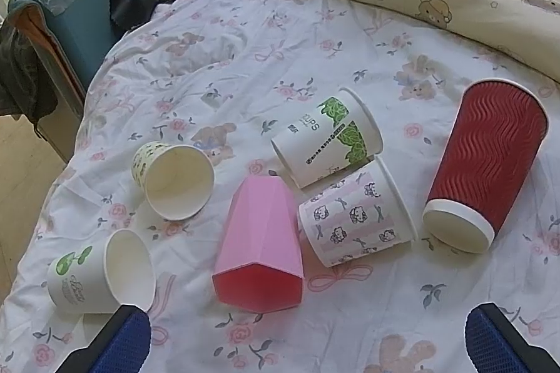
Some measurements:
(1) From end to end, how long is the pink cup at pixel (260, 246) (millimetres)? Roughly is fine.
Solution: 109 millimeters
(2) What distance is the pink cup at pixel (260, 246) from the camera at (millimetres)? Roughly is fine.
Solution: 254 millimeters
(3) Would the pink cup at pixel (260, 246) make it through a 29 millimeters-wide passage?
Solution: Nope
